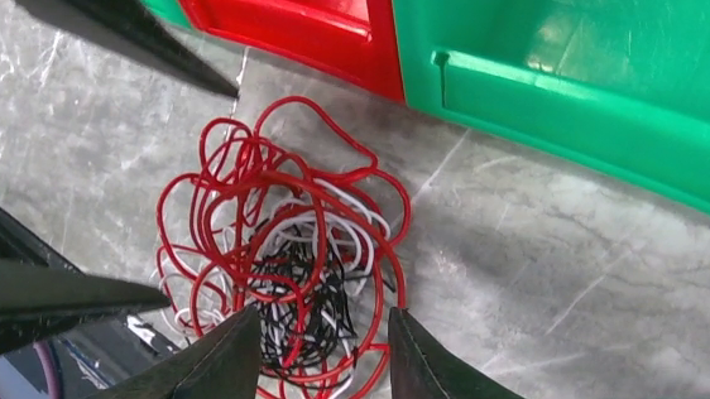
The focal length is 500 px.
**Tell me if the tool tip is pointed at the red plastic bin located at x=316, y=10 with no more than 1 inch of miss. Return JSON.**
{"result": false}

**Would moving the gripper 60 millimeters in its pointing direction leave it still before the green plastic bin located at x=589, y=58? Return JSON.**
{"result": true}

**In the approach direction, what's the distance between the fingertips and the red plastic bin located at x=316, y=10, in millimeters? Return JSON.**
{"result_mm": 106}

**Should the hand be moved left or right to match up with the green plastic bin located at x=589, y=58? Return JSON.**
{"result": "right"}

